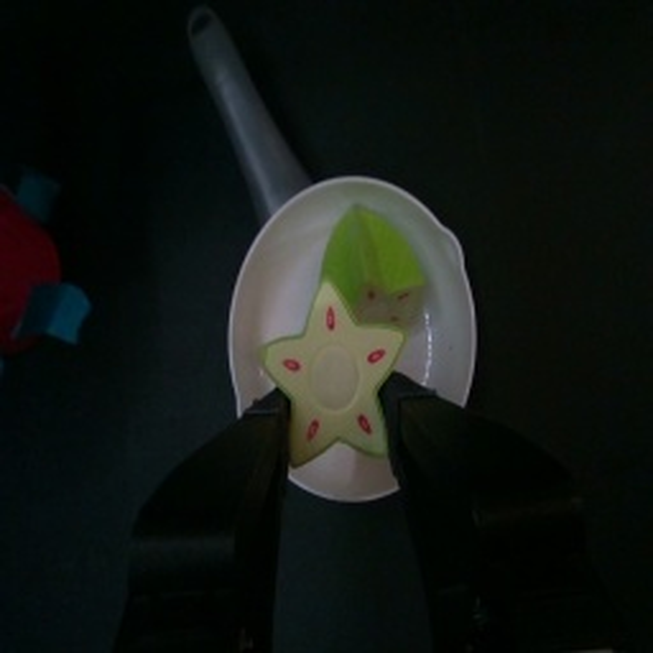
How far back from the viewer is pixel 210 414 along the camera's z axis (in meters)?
0.224

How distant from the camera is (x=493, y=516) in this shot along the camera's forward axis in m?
0.071

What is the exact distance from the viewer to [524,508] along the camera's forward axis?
72 mm

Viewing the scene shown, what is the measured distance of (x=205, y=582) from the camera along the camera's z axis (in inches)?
2.75

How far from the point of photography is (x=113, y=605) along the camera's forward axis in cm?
22.3

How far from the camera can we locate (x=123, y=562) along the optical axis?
8.79 inches

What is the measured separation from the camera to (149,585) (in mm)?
70

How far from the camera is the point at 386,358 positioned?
11.7 cm
